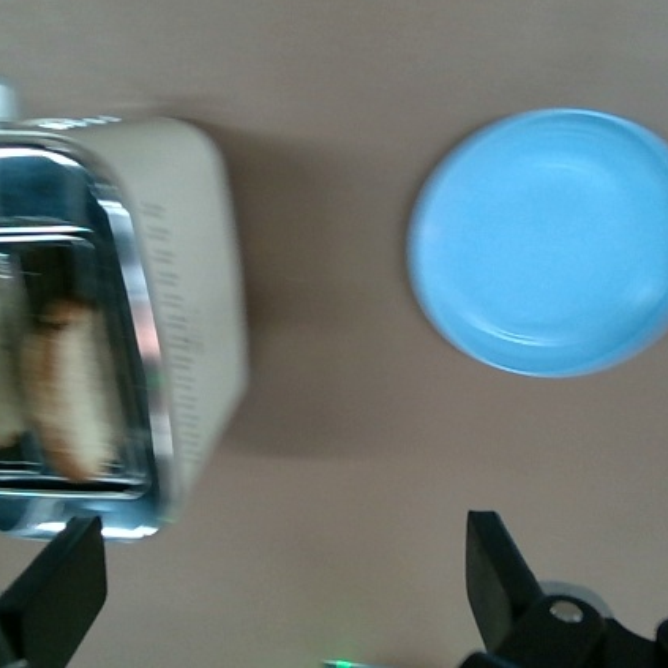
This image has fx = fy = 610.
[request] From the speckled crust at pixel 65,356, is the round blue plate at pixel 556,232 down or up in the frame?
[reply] up
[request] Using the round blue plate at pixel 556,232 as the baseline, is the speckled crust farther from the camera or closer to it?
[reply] closer
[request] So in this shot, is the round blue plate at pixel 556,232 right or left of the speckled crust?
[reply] right
